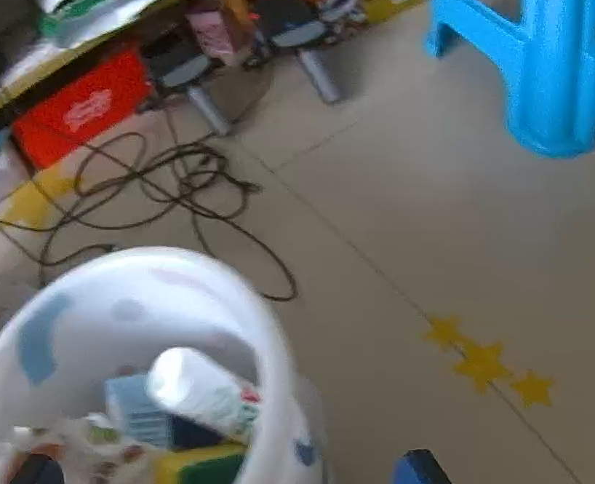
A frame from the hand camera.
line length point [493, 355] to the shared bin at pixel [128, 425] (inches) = 14.6
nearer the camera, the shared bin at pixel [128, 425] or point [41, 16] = shared bin at pixel [128, 425]
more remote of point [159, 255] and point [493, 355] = point [493, 355]
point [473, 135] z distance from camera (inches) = 27.5
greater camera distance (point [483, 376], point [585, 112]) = point [585, 112]
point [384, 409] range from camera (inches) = 18.8
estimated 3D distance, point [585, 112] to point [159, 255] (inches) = 23.4
